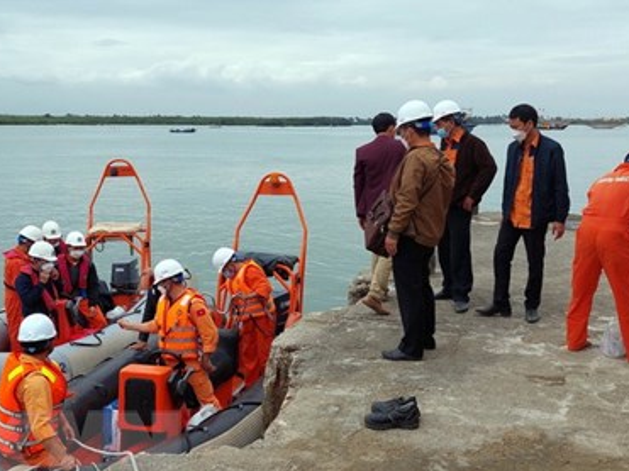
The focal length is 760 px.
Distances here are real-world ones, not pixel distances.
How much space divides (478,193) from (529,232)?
1.75 feet

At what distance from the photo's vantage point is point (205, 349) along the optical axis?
5.38 meters

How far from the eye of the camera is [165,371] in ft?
17.0

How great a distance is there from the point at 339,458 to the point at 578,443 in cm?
115

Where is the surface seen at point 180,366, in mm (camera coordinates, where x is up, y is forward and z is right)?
(-920, 5342, -938)

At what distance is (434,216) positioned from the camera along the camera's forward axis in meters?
4.78

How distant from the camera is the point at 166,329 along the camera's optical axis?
17.5ft

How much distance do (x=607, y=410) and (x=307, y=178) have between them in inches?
1521

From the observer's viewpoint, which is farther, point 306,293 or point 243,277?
point 306,293

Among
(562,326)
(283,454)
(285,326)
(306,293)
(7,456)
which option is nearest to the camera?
(283,454)

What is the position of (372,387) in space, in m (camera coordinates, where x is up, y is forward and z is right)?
(-0.88, 4.40, 0.33)

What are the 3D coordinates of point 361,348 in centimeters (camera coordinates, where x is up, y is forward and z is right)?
(-77, 516, 32)

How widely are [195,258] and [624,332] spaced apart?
1420 cm

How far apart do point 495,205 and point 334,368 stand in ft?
79.8

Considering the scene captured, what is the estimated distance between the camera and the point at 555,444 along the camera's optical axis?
142 inches

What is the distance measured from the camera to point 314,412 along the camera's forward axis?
4.03 meters

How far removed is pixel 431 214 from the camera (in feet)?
15.6

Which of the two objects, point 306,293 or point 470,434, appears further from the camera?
point 306,293

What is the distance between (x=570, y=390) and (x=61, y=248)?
544 centimetres

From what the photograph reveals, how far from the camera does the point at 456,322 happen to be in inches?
228

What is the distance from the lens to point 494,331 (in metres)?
5.54

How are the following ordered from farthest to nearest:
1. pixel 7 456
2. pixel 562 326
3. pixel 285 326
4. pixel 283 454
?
pixel 285 326 → pixel 562 326 → pixel 7 456 → pixel 283 454

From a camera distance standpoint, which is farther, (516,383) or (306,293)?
(306,293)
